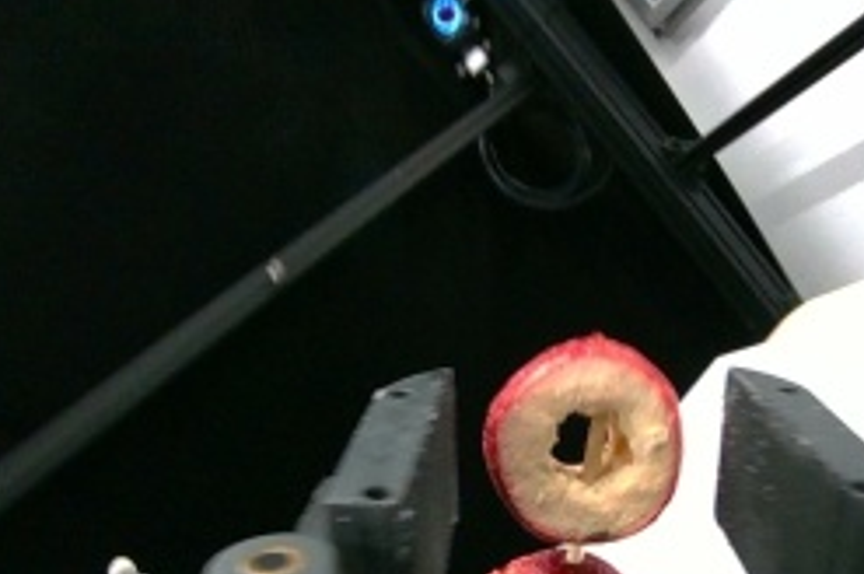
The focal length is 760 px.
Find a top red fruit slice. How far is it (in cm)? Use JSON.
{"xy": [589, 498], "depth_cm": 9.5}
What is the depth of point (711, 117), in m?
1.69
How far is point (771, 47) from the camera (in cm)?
152.1
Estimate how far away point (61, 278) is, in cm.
110.6
